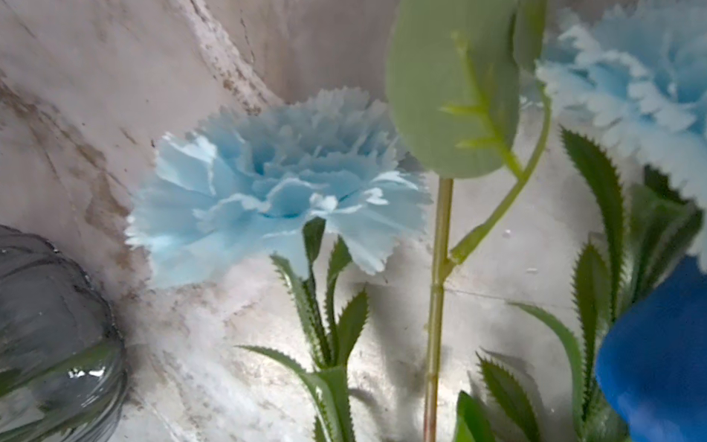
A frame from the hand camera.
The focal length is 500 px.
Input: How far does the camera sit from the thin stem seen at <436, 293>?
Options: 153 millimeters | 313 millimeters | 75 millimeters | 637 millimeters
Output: 153 millimeters
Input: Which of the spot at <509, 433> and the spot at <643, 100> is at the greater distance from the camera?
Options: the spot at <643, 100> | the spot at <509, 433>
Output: the spot at <509, 433>
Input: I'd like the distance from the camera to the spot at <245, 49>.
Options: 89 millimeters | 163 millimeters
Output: 163 millimeters
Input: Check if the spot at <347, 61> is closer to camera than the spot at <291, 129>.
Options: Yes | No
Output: No
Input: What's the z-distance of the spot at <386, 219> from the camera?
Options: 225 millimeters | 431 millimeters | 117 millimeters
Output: 117 millimeters
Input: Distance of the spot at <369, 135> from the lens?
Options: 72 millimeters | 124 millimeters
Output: 124 millimeters
